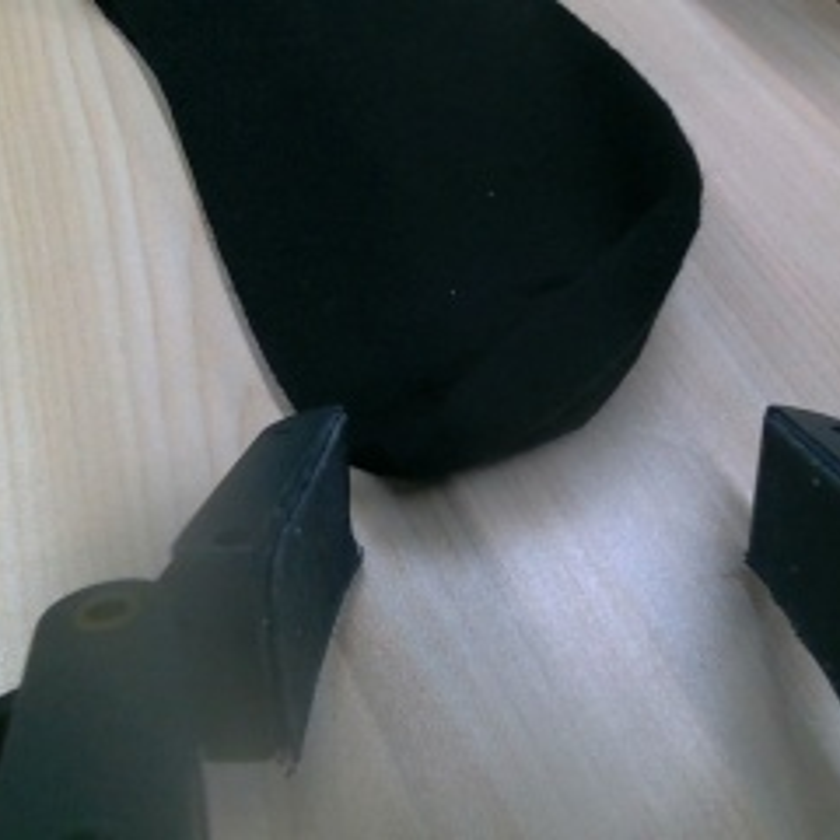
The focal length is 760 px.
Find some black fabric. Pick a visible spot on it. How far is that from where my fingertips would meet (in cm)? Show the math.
Where the fingertips would meet: pixel (544, 478), depth ~ 11.2 cm
Black fabric: pixel (442, 162), depth ~ 14.8 cm
Ahead = object depth - fingertip depth = 14.8 - 11.2 = 3.6 cm
Right of the fingertips ~ -1.7 cm
Down from the fingertips ~ -5.9 cm
Total distance = sqrt(ahead**2 + right**2 + down**2) = sqrt(3.6**2 + (-1.7)**2 + (-5.9)**2) = 7.1 cm
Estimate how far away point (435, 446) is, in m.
0.11
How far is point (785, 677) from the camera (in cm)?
9.9
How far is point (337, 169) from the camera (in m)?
0.15
